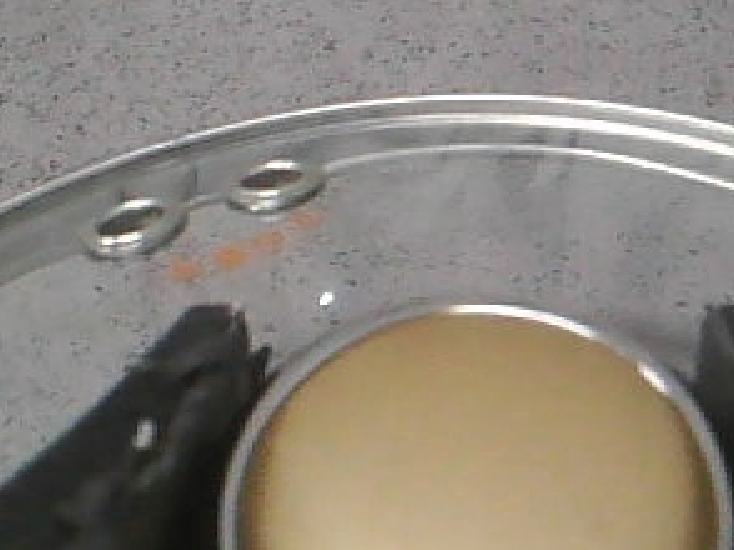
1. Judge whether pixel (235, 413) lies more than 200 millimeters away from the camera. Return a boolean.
False
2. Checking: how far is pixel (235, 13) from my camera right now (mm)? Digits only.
411
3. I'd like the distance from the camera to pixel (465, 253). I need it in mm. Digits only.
320
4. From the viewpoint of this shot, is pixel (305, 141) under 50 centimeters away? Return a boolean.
True
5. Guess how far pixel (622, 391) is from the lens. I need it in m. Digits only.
0.100
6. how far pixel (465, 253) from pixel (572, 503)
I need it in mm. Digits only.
227
